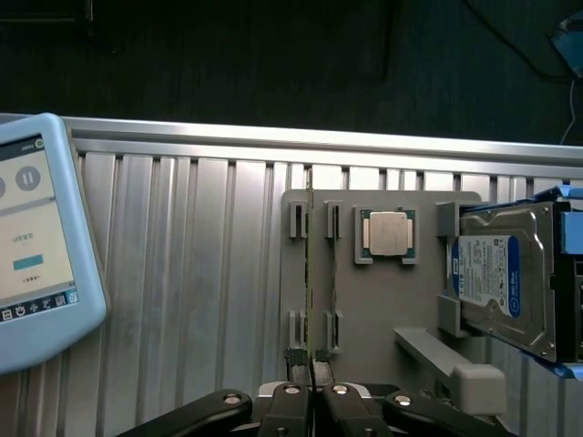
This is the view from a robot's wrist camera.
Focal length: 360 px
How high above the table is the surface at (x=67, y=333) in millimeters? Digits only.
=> 41
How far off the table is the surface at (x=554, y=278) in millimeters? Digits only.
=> 148
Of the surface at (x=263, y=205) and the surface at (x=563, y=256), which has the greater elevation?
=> surface at (x=563, y=256)
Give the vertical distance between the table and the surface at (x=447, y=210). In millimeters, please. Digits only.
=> 26
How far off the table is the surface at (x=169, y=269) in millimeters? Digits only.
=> 0
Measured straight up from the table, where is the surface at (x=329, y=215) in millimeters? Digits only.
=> 22
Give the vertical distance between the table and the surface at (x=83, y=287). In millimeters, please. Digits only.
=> 41
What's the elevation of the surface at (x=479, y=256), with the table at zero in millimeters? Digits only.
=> 68
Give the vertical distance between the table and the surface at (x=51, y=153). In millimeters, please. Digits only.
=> 42
